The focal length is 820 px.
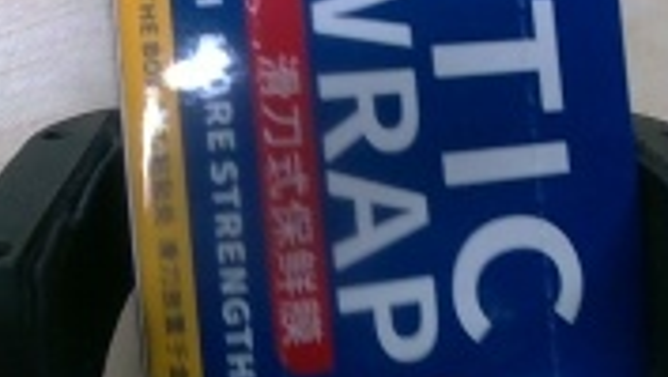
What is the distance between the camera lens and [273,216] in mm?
78

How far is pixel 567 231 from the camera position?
3.31 inches

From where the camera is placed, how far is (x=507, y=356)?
8.2 cm

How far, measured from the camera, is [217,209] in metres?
0.077

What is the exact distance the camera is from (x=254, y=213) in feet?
0.254

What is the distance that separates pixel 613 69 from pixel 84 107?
0.075 metres

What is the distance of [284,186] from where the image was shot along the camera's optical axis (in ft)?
0.256

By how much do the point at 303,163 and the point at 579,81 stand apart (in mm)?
30

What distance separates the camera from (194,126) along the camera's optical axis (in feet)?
0.251

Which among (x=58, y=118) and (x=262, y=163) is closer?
(x=262, y=163)

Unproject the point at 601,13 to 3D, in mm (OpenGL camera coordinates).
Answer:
(27, 18, -85)

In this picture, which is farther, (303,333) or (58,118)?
(58,118)

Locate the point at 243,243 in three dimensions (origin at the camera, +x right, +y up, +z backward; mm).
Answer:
(-9, -5, -77)

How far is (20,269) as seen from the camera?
6.7 cm

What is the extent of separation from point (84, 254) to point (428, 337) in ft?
0.112

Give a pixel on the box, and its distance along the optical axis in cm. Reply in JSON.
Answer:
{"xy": [386, 43], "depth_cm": 8.0}

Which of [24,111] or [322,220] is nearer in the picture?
[322,220]
